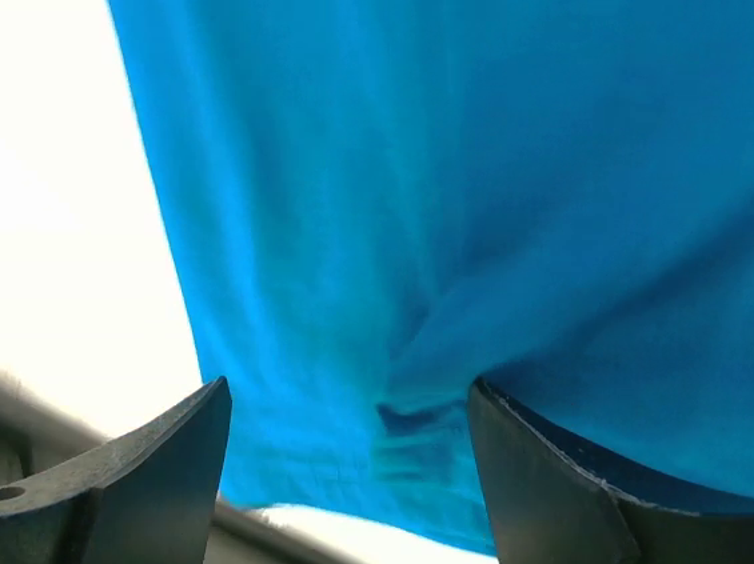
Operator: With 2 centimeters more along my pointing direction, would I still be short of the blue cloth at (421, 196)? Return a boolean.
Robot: True
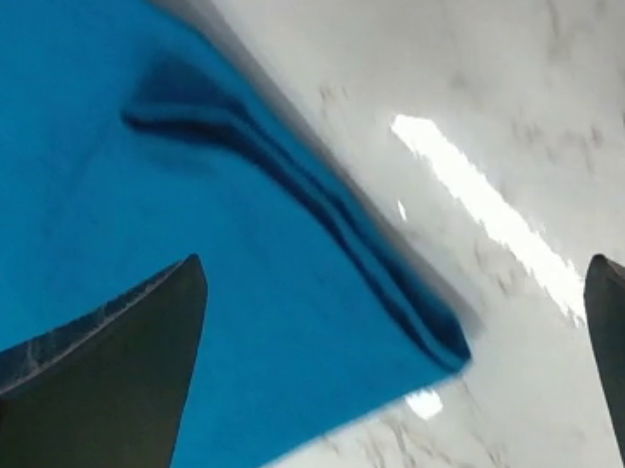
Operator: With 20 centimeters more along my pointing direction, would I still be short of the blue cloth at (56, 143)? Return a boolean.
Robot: False
